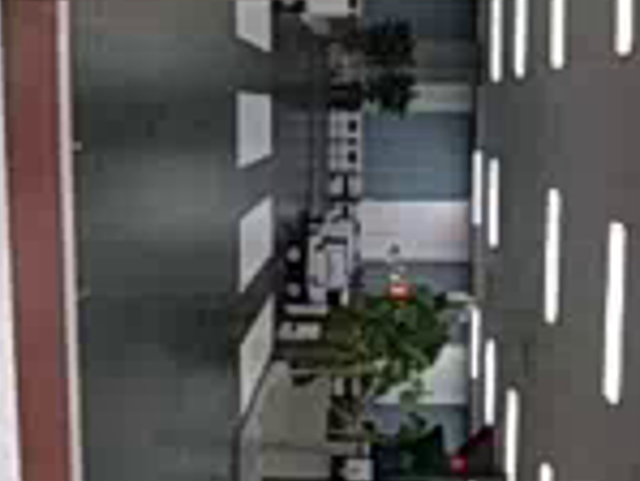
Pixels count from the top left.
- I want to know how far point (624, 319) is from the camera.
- 641.1 centimeters
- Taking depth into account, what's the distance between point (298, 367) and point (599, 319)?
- 309.9 centimeters
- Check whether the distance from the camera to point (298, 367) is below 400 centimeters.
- no
